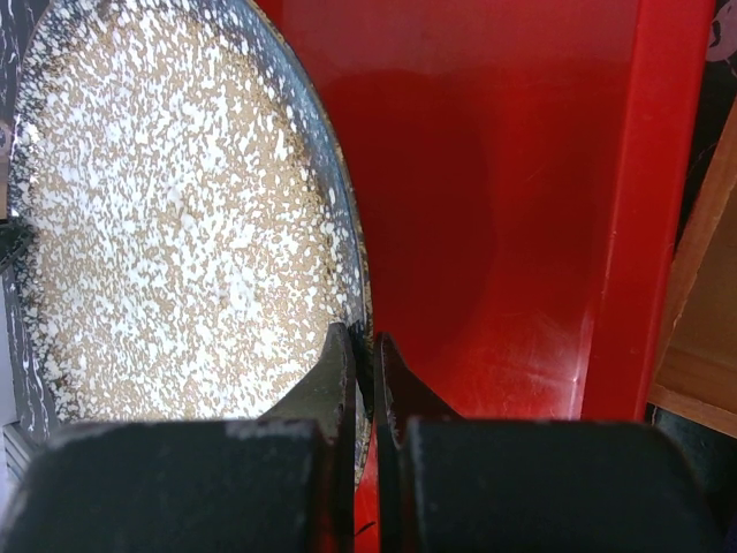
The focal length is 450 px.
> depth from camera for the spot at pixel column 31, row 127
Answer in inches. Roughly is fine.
About 10 in
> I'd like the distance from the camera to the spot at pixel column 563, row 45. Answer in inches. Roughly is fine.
About 7 in
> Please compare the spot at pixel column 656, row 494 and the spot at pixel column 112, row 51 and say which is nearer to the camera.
The spot at pixel column 656, row 494
